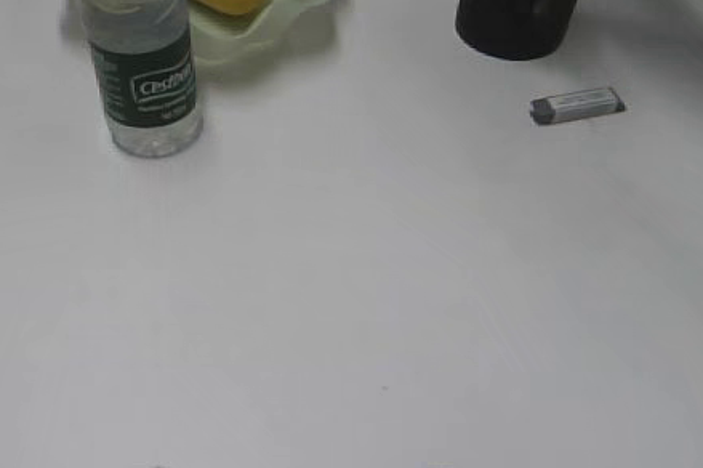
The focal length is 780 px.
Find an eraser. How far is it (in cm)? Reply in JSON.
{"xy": [575, 108], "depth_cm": 50.6}
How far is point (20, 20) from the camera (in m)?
0.58
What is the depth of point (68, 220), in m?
0.46
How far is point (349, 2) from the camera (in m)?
0.59
